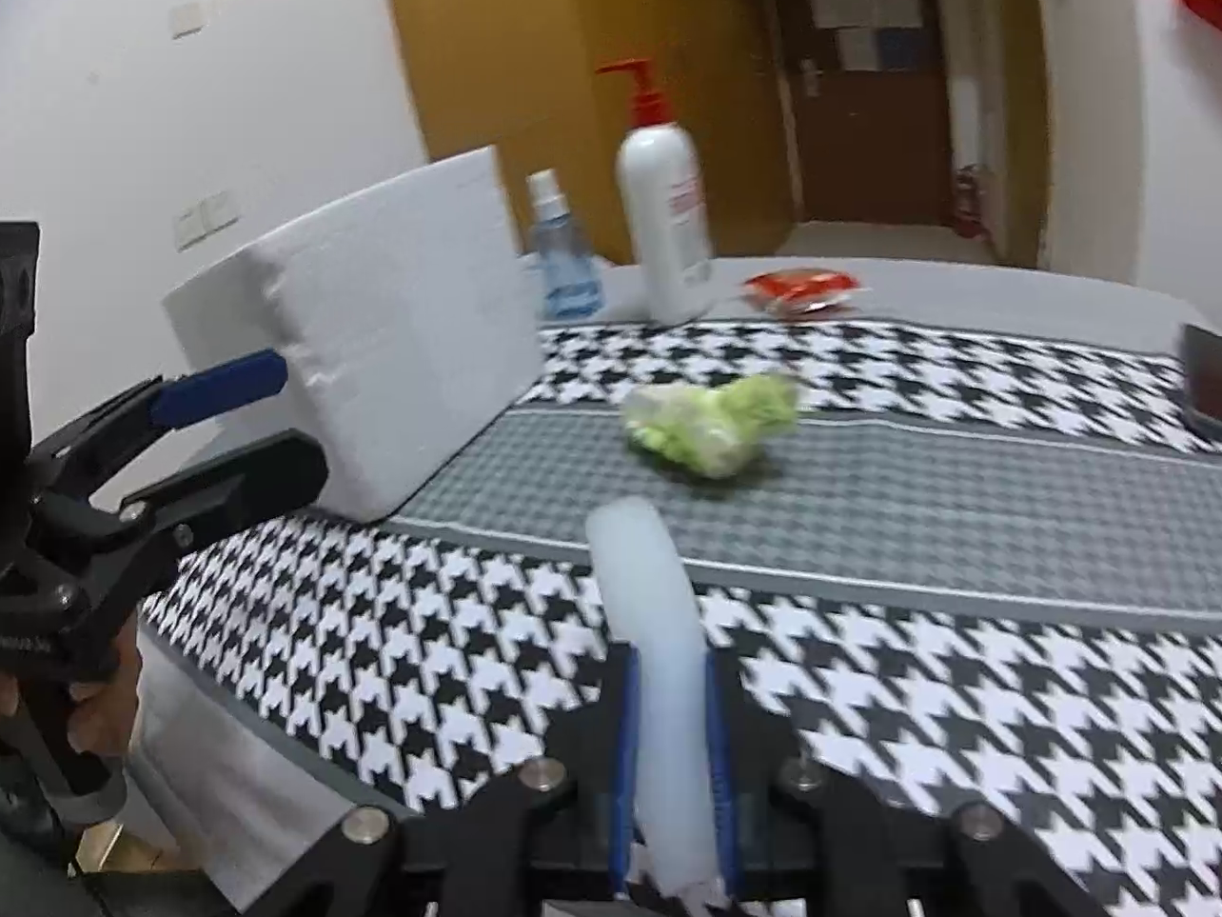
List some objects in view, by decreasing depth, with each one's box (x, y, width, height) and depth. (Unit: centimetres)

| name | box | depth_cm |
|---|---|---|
| red fire extinguisher | [953, 165, 33, 74] | 288.2 |
| red snack packet | [743, 268, 118, 48] | 37.4 |
| white pump bottle | [600, 58, 113, 266] | 34.4 |
| white foam box | [164, 149, 378, 372] | 26.6 |

